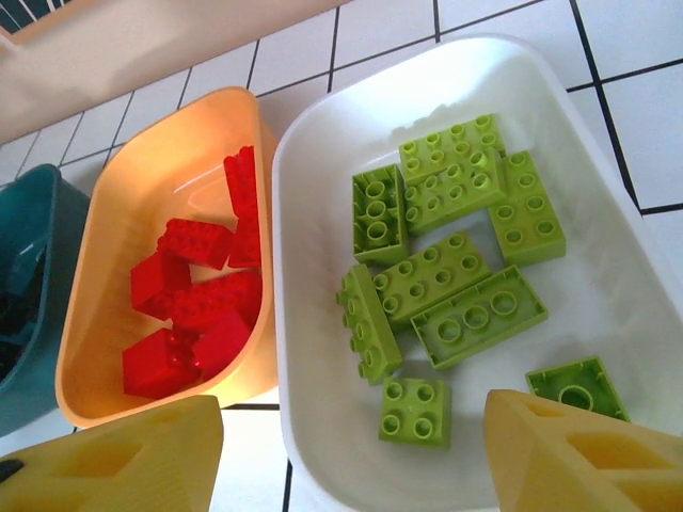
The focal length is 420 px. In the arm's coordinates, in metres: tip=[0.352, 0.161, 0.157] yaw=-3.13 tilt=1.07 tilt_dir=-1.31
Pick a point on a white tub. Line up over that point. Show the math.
White tub: at (310, 320)
Where the gripper would land: (471, 471)
Offset right in the picture ≈ -0.068 m
Offset up in the picture ≈ 0.076 m
Picture right, in the arm's axes = (cos(yaw), sin(yaw)) = (cos(-3.13), sin(-3.13)) = (-1.000, -0.012)
Picture up, in the arm's axes = (-sin(yaw), cos(yaw)) = (0.012, -1.000)
Move = offset right · picture right + offset up · picture up = -0.068 · (-1.000, -0.012) + 0.076 · (0.012, -1.000) = (0.069, -0.075) m
Goal = tip + move = (0.352, 0.161) + (0.069, -0.075) = (0.421, 0.086) m
Length of the move = √(0.069² + (-0.075)²) = 0.102 m
Lined up before moving (within 0.02 m)? 0.102 ≥ 0.02, so no
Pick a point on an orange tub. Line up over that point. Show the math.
Orange tub: at (160, 181)
Where the gripper would land: (471, 471)
Offset right in the picture ≈ -0.232 m
Offset up in the picture ≈ 0.247 m
Picture right, in the arm's axes = (cos(yaw), sin(yaw)) = (cos(-3.13), sin(-3.13)) = (-1.000, -0.012)
Picture up, in the arm's axes = (-sin(yaw), cos(yaw)) = (0.012, -1.000)
Move = offset right · picture right + offset up · picture up = -0.232 · (-1.000, -0.012) + 0.247 · (0.012, -1.000) = (0.235, -0.244) m
Goal = tip + move = (0.352, 0.161) + (0.235, -0.244) = (0.587, -0.083) m
Length of the move = √(0.235² + (-0.244)²) = 0.339 m
Lined up before moving (within 0.02 m)? 0.339 ≥ 0.02, so no
